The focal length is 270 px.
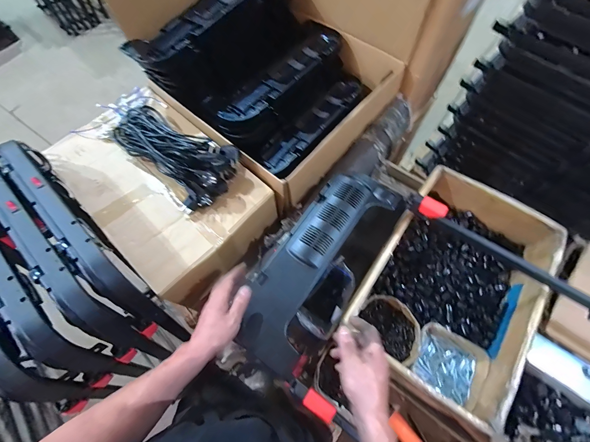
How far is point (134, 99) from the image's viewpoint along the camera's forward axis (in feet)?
2.530

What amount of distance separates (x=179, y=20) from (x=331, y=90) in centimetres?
46.7

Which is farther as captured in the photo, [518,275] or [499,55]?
[499,55]

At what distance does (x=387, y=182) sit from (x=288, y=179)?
1.625ft

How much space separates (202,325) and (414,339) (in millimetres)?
510

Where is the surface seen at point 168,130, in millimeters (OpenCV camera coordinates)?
(-322, -229, 695)

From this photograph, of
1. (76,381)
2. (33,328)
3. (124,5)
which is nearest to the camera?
(33,328)

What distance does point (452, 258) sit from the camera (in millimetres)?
802

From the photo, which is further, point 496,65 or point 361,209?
point 496,65

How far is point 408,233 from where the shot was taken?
812mm

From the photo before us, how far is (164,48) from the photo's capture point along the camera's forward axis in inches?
26.46

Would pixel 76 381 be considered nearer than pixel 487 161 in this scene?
Yes

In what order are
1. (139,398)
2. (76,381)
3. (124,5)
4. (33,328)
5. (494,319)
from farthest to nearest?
(124,5)
(494,319)
(76,381)
(33,328)
(139,398)

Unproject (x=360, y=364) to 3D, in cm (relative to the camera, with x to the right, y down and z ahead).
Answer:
(10.1, 21.9, 41.8)

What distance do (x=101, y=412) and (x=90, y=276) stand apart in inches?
8.41

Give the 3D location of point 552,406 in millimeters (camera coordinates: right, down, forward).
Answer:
(605, 435, 644)

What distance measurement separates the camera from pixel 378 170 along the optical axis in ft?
2.430

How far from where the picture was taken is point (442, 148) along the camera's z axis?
151.5 centimetres

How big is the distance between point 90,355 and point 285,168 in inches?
23.47

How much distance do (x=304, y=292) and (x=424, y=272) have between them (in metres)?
0.393

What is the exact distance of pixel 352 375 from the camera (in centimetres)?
41.4

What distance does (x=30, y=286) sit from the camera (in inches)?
18.18

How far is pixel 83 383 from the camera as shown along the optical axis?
54.4 centimetres
